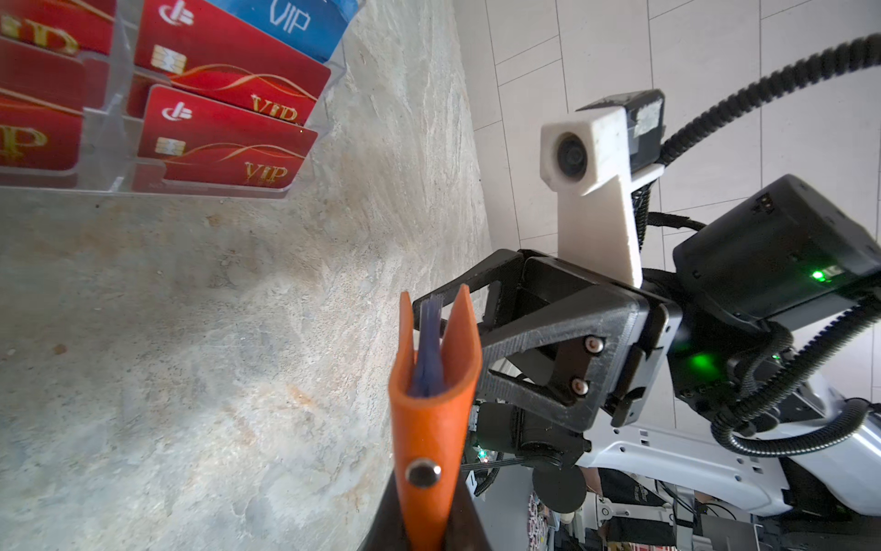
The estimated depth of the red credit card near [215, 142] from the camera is 16 cm.
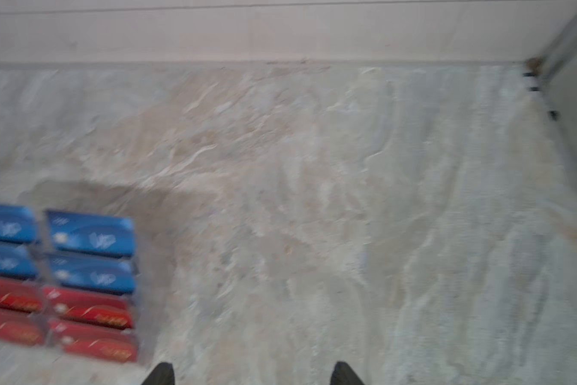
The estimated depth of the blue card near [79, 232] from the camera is 26 cm.
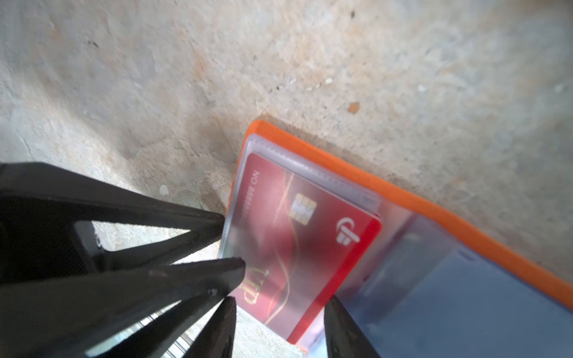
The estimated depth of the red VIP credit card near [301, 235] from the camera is 8 cm.
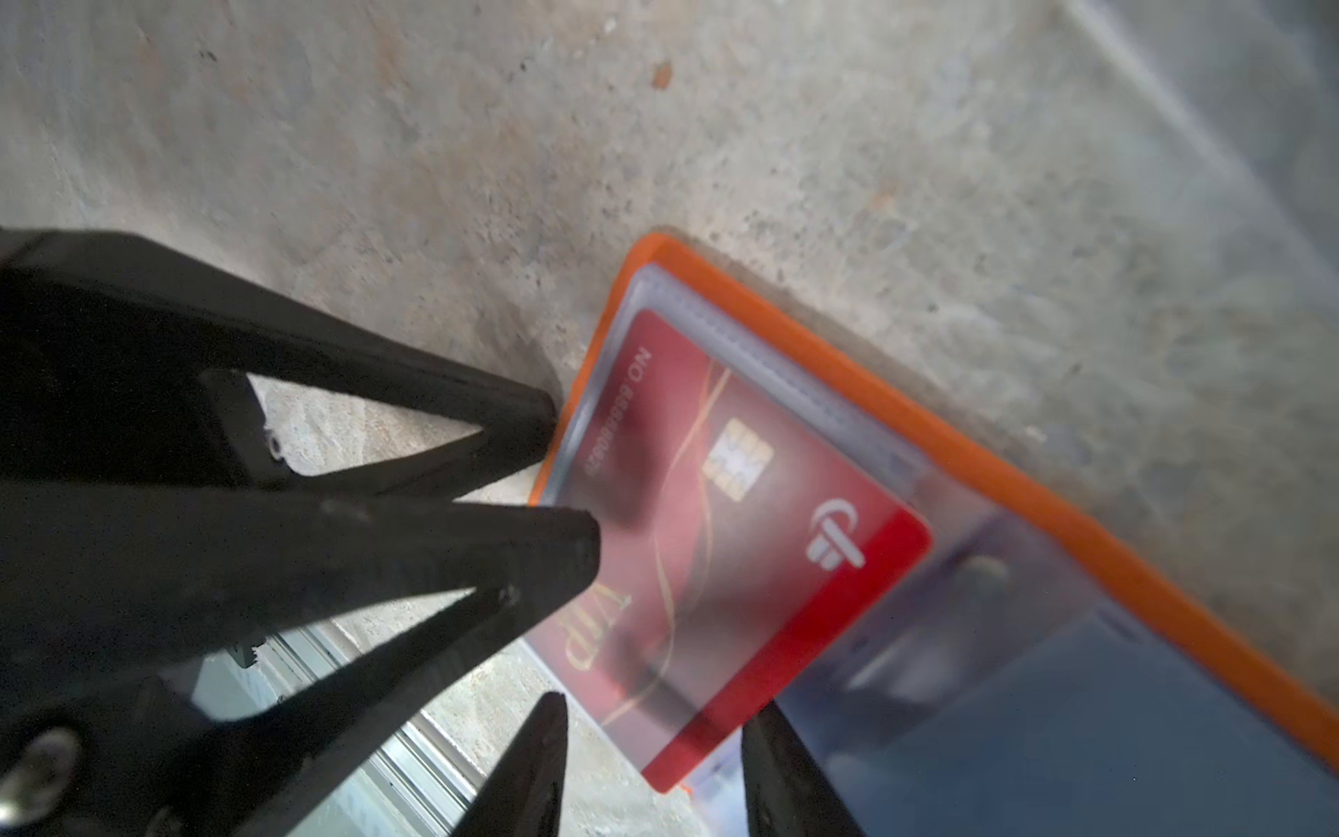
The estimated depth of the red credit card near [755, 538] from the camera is 8 cm.
